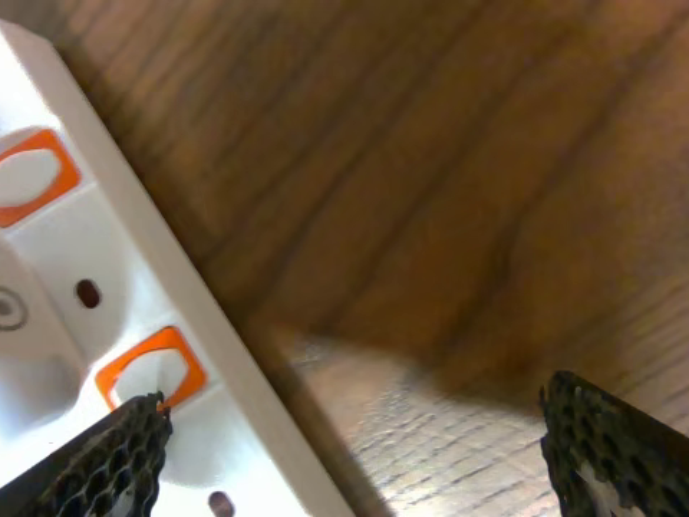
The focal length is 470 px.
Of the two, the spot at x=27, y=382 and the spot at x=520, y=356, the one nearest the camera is the spot at x=27, y=382.
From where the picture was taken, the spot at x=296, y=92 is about 113 mm away.
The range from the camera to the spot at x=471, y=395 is 109 mm.
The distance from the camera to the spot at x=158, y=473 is 99 mm.
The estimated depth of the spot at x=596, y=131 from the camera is 99 mm.
